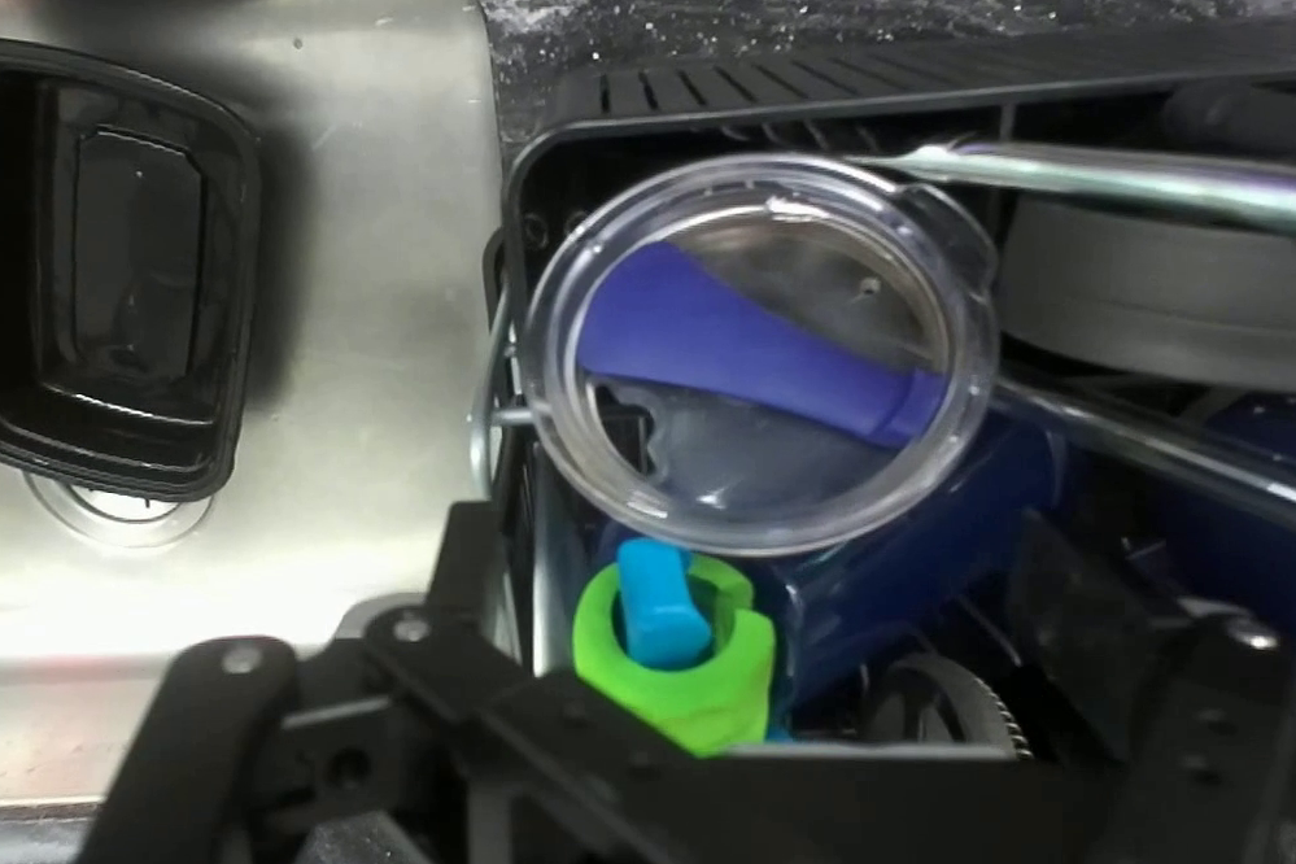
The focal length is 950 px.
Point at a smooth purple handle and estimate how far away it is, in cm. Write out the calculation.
Location: (673, 331)
Edge pixels: (593, 298), (945, 388)
Apparent span = √((945 − 593)² + (388 − 298)²) = 363 px
True span ≈ 7.1 cm
Depth = focal length × true span ÷ apparent span = 950 × 7.1 ÷ 363 = 18.6 cm
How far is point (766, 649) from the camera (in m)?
0.167
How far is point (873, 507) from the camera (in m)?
0.164
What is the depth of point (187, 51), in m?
0.458
